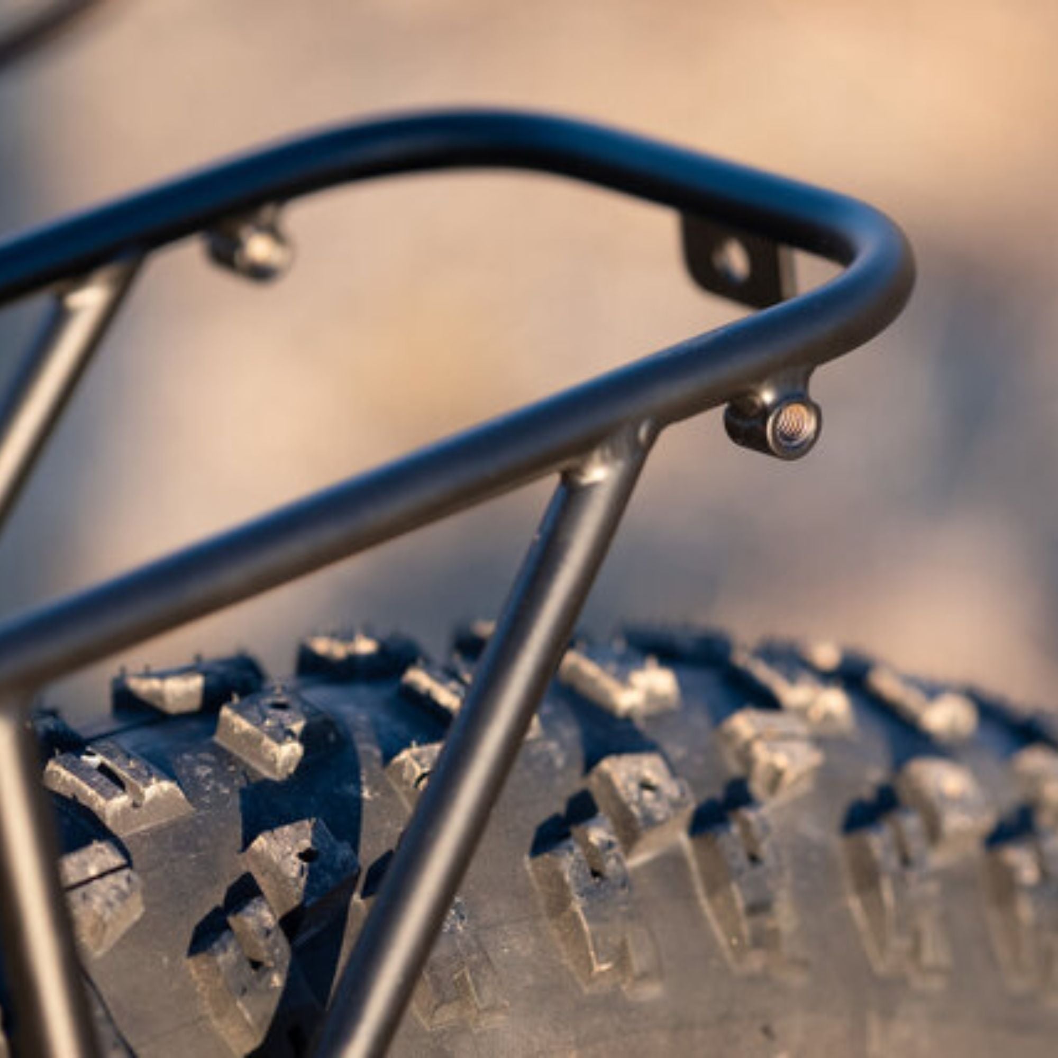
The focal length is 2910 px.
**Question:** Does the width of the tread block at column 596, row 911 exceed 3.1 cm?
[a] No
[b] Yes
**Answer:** [a]

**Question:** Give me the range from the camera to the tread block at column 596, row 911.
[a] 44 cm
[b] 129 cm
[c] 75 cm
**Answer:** [a]

